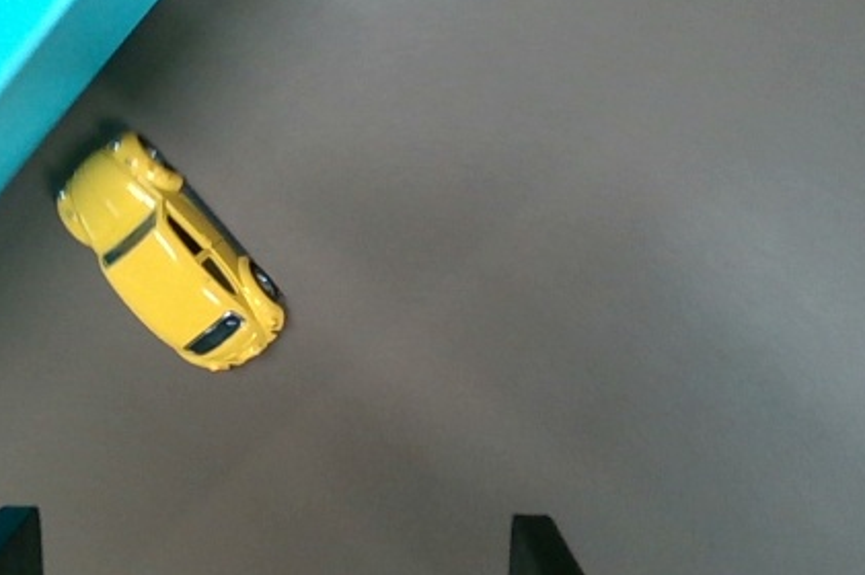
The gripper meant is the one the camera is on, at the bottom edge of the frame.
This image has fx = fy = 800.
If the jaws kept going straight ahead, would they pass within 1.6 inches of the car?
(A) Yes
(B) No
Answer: (B)
